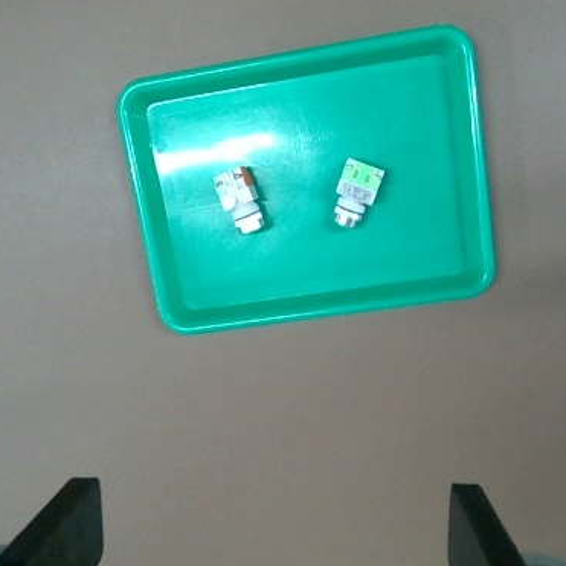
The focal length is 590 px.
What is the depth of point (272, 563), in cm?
68.4
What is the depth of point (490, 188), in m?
0.579
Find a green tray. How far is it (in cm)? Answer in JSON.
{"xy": [310, 273], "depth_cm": 60.9}
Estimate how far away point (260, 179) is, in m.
0.592
